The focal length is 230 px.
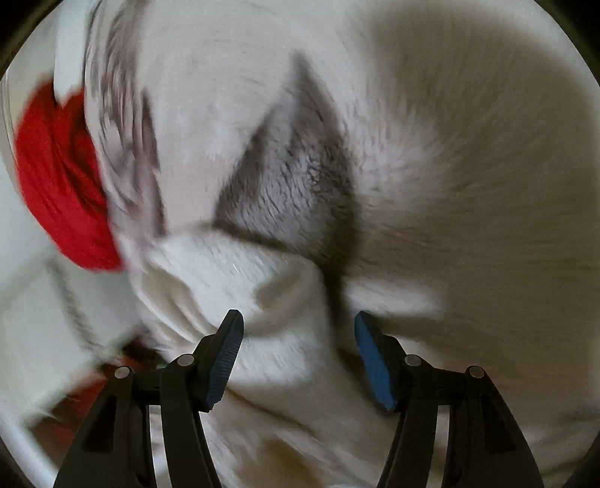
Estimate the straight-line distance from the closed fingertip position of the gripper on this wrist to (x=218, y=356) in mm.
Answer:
58

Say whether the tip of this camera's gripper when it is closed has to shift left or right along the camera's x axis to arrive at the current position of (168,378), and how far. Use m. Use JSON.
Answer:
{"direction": "left", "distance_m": 0.045}

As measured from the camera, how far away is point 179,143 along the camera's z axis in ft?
0.43

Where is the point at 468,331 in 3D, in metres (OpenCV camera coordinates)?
(0.070, 0.031, 0.073)

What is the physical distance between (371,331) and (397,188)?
60 mm

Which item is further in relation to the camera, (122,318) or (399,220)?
(122,318)

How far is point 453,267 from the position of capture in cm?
6.8

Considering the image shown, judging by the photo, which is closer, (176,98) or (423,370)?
(423,370)

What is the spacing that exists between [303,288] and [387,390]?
61 mm

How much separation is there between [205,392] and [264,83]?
115 millimetres

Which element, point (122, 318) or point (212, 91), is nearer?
point (212, 91)

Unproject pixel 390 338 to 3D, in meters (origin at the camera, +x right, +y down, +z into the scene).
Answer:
(0.038, 0.034, 0.086)

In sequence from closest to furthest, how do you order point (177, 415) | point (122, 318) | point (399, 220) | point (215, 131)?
point (177, 415) → point (399, 220) → point (215, 131) → point (122, 318)

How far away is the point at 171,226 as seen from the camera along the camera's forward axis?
210 mm

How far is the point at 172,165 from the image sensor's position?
0.15 m

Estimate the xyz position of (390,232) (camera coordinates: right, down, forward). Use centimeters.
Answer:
(3.3, -0.8, 7.8)

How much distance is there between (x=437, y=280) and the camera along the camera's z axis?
7.4 cm

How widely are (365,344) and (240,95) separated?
4.90 inches

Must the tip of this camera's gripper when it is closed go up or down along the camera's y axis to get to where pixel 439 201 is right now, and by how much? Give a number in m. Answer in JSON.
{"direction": "up", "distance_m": 0.053}

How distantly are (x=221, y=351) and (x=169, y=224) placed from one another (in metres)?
0.18

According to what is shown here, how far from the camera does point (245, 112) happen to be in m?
0.09

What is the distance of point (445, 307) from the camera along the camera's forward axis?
2.99 inches

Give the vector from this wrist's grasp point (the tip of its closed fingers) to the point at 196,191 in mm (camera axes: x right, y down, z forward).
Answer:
(-71, -81, 15)

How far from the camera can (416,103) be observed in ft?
0.16

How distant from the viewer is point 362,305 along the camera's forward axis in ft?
0.34

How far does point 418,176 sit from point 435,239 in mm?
22

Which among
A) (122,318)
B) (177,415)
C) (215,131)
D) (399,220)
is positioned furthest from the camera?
(122,318)
